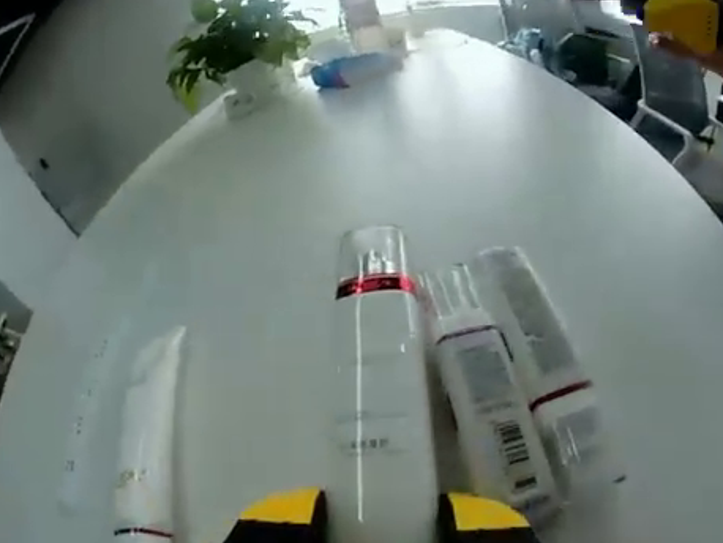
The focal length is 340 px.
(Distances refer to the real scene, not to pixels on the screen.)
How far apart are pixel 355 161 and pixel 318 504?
0.316m

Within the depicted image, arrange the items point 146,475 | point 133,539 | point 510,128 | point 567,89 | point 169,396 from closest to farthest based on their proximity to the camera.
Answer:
1. point 133,539
2. point 146,475
3. point 169,396
4. point 510,128
5. point 567,89

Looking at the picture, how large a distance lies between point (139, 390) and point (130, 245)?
330mm

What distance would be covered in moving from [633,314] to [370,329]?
0.499 feet

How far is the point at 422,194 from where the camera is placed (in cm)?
26.4

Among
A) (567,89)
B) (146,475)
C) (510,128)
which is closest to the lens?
(146,475)

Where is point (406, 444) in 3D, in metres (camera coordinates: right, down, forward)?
(0.013, 0.052, 0.090)

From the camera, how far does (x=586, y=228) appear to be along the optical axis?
0.195 metres

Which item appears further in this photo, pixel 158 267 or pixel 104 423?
pixel 158 267

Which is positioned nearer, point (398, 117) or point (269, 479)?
point (269, 479)

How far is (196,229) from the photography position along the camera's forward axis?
1.170 ft

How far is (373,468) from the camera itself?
0.286 ft

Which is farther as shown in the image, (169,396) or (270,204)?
(270,204)

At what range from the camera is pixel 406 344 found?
0.115m

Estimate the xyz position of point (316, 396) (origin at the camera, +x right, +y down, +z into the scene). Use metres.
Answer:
(-0.025, 0.066, 0.168)

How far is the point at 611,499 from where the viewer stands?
87 millimetres

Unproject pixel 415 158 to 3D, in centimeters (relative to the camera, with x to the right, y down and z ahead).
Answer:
(5.0, -11.2, 31.0)

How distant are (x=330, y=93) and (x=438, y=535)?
2.255ft

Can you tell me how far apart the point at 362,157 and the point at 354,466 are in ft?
1.023

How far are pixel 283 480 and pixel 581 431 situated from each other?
13.9cm

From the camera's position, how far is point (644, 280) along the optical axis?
0.154 m

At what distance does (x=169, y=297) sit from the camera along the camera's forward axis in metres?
0.283

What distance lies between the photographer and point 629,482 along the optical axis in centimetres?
8.9
